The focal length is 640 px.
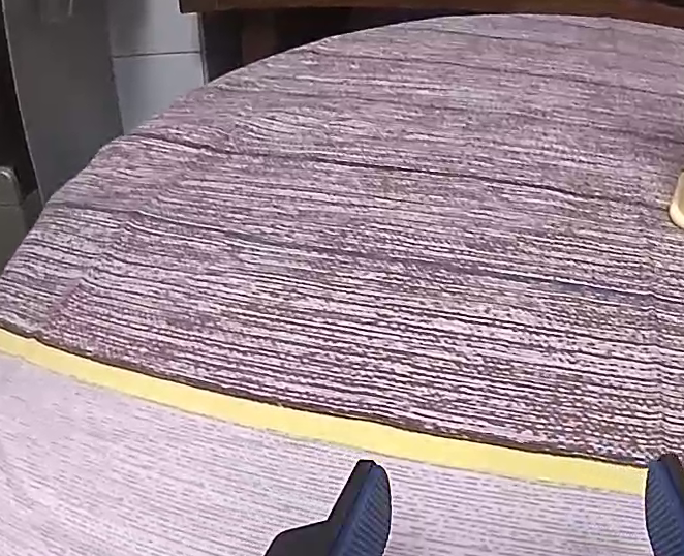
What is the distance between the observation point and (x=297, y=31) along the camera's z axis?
85.7cm

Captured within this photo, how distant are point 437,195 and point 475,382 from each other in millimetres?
122

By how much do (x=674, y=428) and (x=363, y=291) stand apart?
0.425ft

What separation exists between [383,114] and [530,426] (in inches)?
9.62

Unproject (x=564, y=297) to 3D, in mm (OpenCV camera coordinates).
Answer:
(88, 7, 242)

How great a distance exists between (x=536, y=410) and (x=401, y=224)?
118 millimetres

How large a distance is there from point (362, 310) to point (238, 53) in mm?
810

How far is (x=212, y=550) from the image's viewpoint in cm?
17.2

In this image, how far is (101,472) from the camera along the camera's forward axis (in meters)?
0.196

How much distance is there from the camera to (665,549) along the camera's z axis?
0.090 meters

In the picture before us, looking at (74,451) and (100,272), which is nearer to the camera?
(74,451)

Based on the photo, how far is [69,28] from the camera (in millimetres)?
809

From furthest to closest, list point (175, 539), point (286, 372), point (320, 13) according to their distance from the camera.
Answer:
point (320, 13) > point (286, 372) > point (175, 539)

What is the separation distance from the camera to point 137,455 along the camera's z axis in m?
0.200

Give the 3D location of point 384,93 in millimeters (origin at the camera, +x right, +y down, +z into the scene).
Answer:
(25, -122, 412)

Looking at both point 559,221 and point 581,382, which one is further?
point 559,221

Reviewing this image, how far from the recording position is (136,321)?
0.252 m

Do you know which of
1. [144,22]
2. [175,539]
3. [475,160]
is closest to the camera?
[175,539]

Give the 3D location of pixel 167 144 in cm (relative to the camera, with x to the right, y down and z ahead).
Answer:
(-10.8, -7.9, 36.7)

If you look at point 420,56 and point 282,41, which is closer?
point 420,56

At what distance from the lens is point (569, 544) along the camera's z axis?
0.523 ft

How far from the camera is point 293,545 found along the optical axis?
0.091 metres

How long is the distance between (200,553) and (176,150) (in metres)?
0.251
